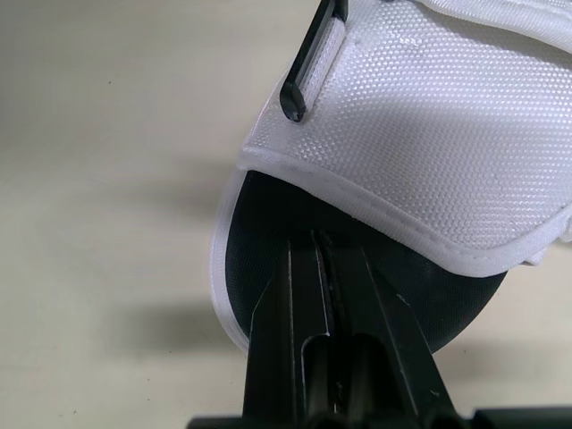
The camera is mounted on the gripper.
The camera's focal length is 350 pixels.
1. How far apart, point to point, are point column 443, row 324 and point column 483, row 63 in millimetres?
75 millimeters
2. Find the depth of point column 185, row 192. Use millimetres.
107 millimeters
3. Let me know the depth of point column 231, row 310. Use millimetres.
105 millimeters
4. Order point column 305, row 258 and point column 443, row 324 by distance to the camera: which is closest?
point column 305, row 258
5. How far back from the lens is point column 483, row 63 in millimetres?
94 millimeters
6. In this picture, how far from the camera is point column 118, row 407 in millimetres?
93 millimeters
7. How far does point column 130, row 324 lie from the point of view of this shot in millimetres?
98 millimeters
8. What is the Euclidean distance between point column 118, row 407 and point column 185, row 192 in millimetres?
62 millimeters
